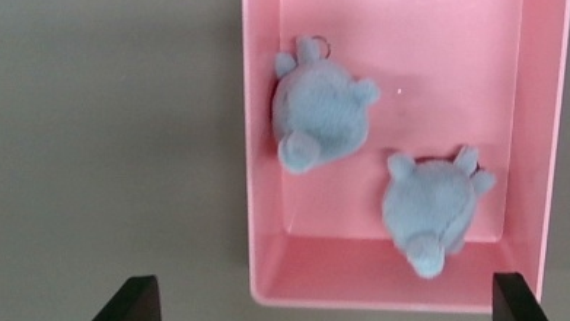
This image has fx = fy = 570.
[request] If the robot was trying to centre the pale grey-blue plush toy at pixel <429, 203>, did its aim overshoot to the right?
[reply] no
[request] To put the pink bin at pixel <439, 3> dead centre, is aiming the camera a bit more to the left the correct fix?
[reply] no
[request] Which direction, right or left, in the camera's frame, would you tell someone to slide the gripper so it sits level with the pale grey-blue plush toy side to side?
[reply] right
